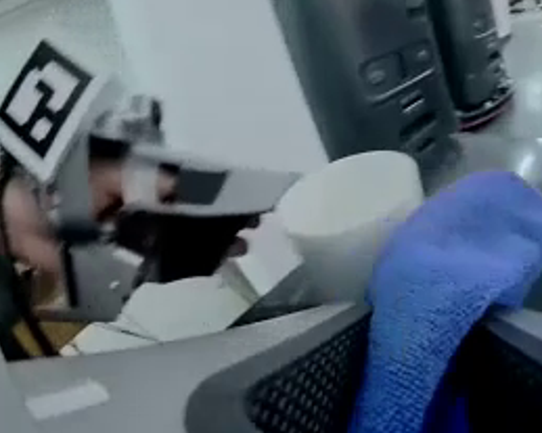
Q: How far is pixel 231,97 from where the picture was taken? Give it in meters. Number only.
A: 0.570
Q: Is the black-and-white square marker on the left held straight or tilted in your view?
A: The black-and-white square marker is tilted in my view.
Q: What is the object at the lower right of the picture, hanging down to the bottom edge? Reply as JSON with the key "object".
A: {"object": "blue cloth"}
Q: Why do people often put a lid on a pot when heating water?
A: A lid traps heat and steam, so the water comes to a boil faster.
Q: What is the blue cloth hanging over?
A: The blue cloth is draped over the edge of a grey bin or basket with a mesh-patterned side.
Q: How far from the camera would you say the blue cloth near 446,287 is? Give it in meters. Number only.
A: 0.085
